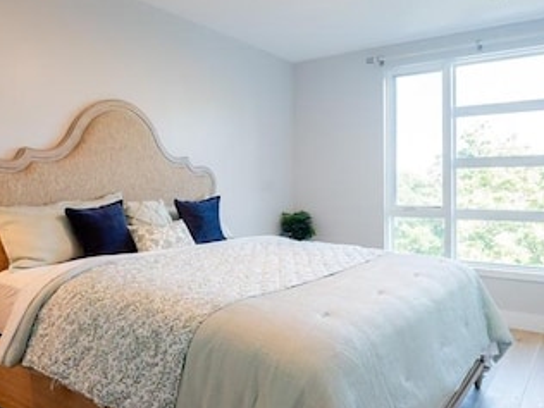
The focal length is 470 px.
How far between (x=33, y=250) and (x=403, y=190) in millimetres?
3346

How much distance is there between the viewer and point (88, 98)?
313cm

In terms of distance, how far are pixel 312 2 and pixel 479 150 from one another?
1.95m

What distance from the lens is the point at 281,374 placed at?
1.28m

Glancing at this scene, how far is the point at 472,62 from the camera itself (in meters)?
4.25

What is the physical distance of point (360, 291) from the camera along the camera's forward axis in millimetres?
1878

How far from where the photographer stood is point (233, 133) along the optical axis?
435 cm

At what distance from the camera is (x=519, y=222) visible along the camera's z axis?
159 inches

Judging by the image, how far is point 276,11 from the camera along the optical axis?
144 inches

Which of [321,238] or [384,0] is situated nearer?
[384,0]

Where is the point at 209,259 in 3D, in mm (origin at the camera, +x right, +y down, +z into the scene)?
(-329, 291, 2443)

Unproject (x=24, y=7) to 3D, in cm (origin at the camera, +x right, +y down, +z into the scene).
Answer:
(-145, -114, 280)

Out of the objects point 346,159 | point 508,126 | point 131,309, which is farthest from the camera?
point 346,159

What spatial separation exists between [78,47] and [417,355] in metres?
2.72

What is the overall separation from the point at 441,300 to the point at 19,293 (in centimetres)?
192

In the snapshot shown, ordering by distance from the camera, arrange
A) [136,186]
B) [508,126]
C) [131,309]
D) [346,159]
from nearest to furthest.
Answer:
[131,309] < [136,186] < [508,126] < [346,159]

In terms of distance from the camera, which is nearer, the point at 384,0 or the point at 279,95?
the point at 384,0

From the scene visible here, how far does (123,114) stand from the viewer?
129 inches

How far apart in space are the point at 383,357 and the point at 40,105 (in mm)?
2470

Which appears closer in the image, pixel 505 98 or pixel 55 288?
pixel 55 288

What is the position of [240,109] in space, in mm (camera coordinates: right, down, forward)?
(-302, -866, 4433)

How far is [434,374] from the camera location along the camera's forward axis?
1788 mm

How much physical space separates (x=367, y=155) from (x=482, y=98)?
1115 mm
